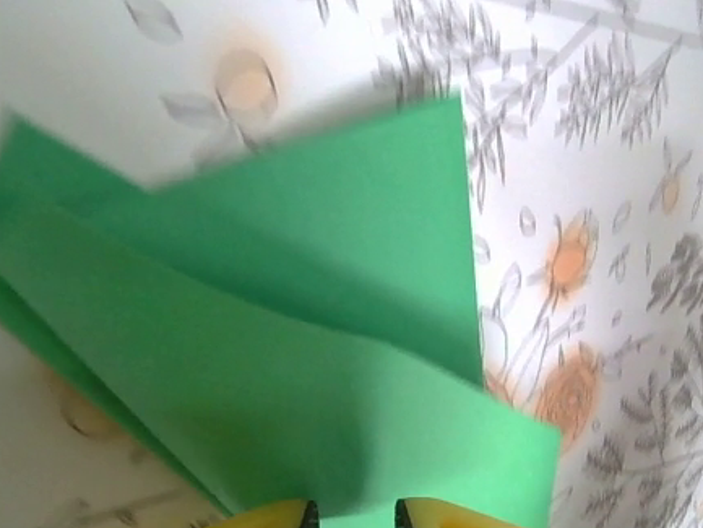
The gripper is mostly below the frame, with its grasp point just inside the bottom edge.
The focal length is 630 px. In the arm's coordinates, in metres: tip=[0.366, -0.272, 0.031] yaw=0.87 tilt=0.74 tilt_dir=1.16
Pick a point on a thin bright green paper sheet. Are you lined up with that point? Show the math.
Thin bright green paper sheet: at (268, 312)
Spot straight below the gripper: (357, 524)
Error right in the picture ≈ -0.014 m
Error up in the picture ≈ 0.037 m
Picture right, in the arm's axes = (cos(yaw), sin(yaw)) = (cos(0.87), sin(0.87)) = (0.645, 0.764)
Picture up, in the arm's axes = (-sin(yaw), cos(yaw)) = (-0.764, 0.645)
Move = error right × picture right + error up × picture up = -0.014 × (0.645, 0.764) + 0.037 × (-0.764, 0.645) = (-0.037, 0.013) m
Goal = tip + move = (0.366, -0.272) + (-0.037, 0.013) = (0.329, -0.259) m
Length of the move = √((-0.037)² + 0.013²) = 0.039 m
Lined up (within 0.02 m)? 0.039 ≥ 0.02, so no
